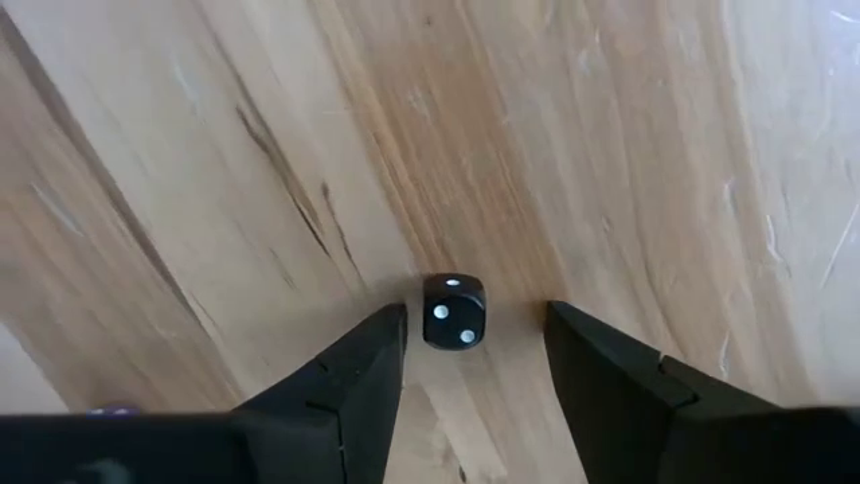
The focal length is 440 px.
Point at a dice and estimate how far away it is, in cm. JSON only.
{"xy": [454, 300], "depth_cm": 9.8}
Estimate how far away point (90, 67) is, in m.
0.092
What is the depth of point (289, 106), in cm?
9.6
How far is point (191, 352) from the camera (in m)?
0.111
